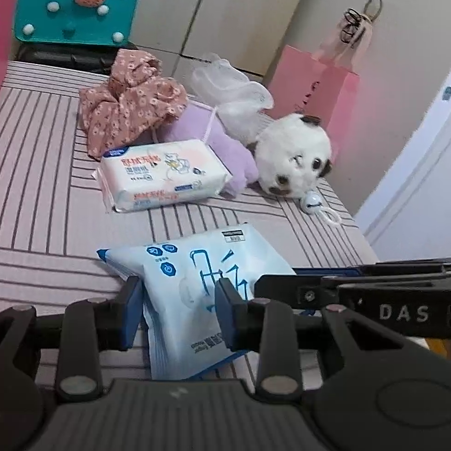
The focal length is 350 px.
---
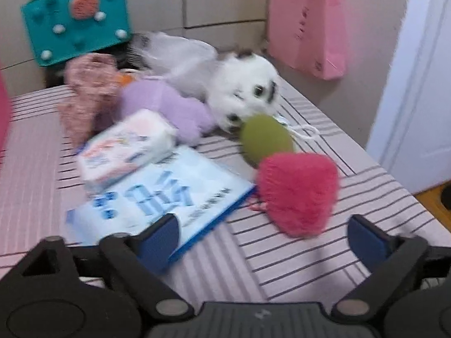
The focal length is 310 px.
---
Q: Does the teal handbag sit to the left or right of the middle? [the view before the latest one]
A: left
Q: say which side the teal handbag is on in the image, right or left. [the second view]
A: left
